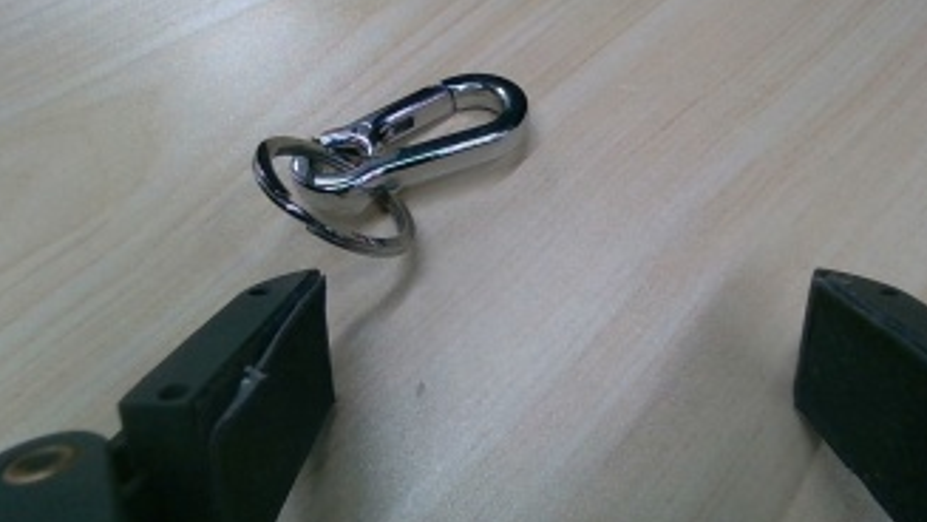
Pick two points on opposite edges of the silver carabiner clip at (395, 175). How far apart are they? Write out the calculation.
Actual size ≈ 4.6 cm
Edges: (288, 212), (521, 133)
Size in pixels = √((521 - 288)² + (212 - 133)²) = 246 px
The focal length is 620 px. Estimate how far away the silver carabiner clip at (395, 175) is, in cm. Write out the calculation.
Distance from the camera = focal length × actual size / size in pixels = 620 × 4.6 / 246 = 11.6 cm
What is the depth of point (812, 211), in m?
0.12
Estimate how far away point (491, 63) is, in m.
0.14
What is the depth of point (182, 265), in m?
0.11
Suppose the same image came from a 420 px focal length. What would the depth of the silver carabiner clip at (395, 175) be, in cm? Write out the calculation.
Distance from the camera = focal length × actual size / size in pixels = 420 × 4.6 / 246 = 7.9 cm
